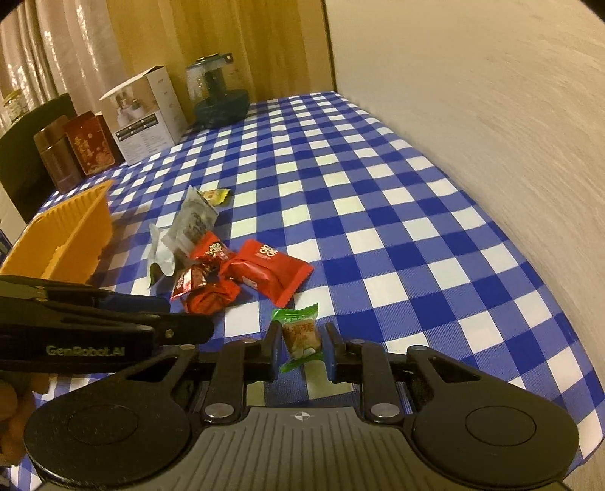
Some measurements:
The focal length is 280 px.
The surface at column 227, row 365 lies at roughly 7.7 centimeters from the camera.
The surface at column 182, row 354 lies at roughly 8.3 centimeters from the camera.
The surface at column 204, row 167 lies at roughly 41.9 centimeters from the camera.
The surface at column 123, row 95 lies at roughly 42.1 centimeters from the camera.
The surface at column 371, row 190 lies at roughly 29.5 centimeters from the camera.
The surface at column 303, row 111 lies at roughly 53.1 centimeters from the camera.
